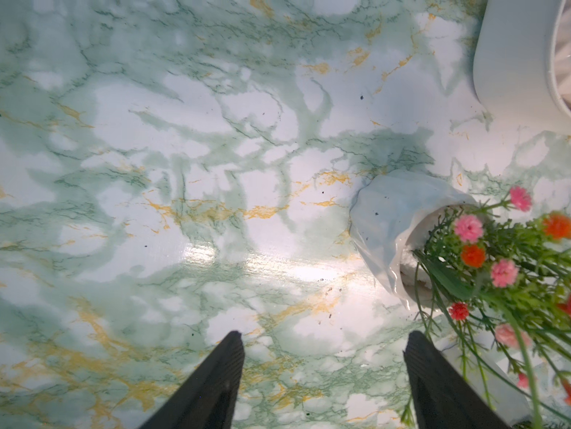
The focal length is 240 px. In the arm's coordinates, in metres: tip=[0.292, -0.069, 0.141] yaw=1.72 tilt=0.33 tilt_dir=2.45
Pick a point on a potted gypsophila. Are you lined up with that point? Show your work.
Potted gypsophila: at (513, 288)
Where the gripper would land: (284, 228)
Error right in the picture ~ 0.077 m
Error up in the picture ~ 0.018 m (measured in the arm's xy plane; from this camera angle, the point appears below the landing spot)
Picture right, in the arm's axes = (cos(yaw), sin(yaw)) = (cos(1.72), sin(1.72)) = (-0.149, 0.989)
Picture up, in the arm's axes = (-sin(yaw), cos(yaw)) = (-0.989, -0.149)
Move = error right * picture right + error up * picture up = 0.077 * (-0.149, 0.989) + 0.018 * (-0.989, -0.149) = (-0.029, 0.073) m
New position = tip + move = (0.292, -0.069) + (-0.029, 0.073) = (0.263, 0.004) m
Distance to move = sqrt((-0.029)**2 + 0.073**2) = 0.079 m
Lined up (within 0.02 m)? 0.079 >= 0.02, so no
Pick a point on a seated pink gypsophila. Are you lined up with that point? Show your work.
Seated pink gypsophila: at (467, 225)
Where the gripper would land: (284, 228)
Error right in the picture ~ 0.055 m
Error up in the picture ~ 0.043 m
Picture right, in the arm's axes = (cos(yaw), sin(yaw)) = (cos(1.72), sin(1.72)) = (-0.149, 0.989)
Picture up, in the arm's axes = (-sin(yaw), cos(yaw)) = (-0.989, -0.149)
Move = error right * picture right + error up * picture up = 0.055 * (-0.149, 0.989) + 0.043 * (-0.989, -0.149) = (-0.051, 0.048) m
New position = tip + move = (0.292, -0.069) + (-0.051, 0.048) = (0.241, -0.021) m
Distance to move = sqrt((-0.051)**2 + 0.048**2) = 0.070 m
Lined up (within 0.02 m)? 0.070 >= 0.02, so no
